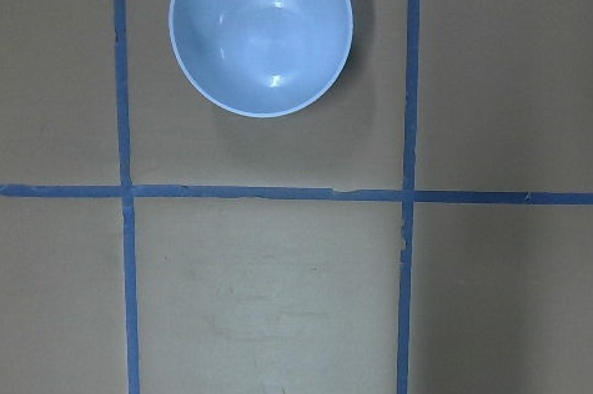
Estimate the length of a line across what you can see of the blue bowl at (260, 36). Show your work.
Real size ≈ 13.3 cm
Edge pixels: (171, 43), (351, 43)
Apparent size = 351 - 171 = 180 px
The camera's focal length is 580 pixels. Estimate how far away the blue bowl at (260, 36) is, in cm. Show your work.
Distance from the camera = focal length × real size / apparent size = 580 × 13.3 / 180 = 42.9 cm
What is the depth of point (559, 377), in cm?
51.9
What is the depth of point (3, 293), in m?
0.514
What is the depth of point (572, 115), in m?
0.487
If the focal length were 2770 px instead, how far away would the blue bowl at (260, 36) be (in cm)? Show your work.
Distance from the camera = focal length × real size / apparent size = 2770 × 13.3 / 180 = 204.7 cm
